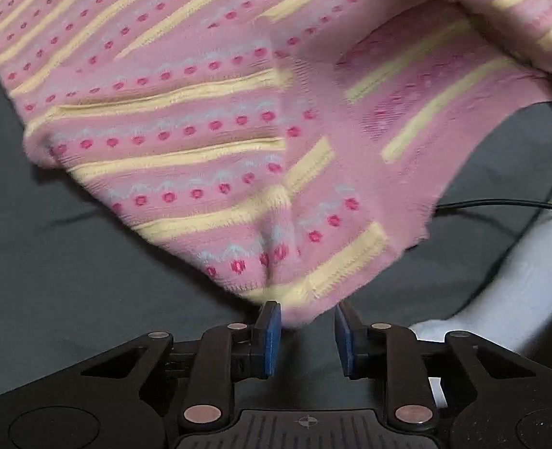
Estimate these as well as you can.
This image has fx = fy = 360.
the point at (45, 163) distance from the sweater at (232, 83) (mm): 144
the point at (60, 295) distance from the point at (104, 212) (mm): 67
the point at (124, 23) distance from the point at (420, 255) (mm): 278
the point at (482, 105) distance from the point at (212, 71) (mm): 205
the point at (212, 71) z distance from camera (mm): 227
the point at (104, 212) depth from viewpoint (mm): 227
